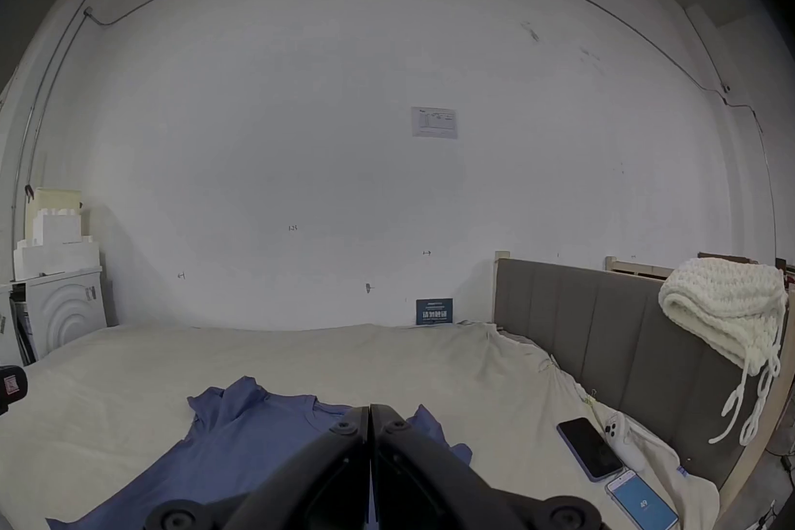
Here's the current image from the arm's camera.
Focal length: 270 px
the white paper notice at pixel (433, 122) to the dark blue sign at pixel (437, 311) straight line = 35.8 inches
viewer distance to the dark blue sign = 50.3 inches
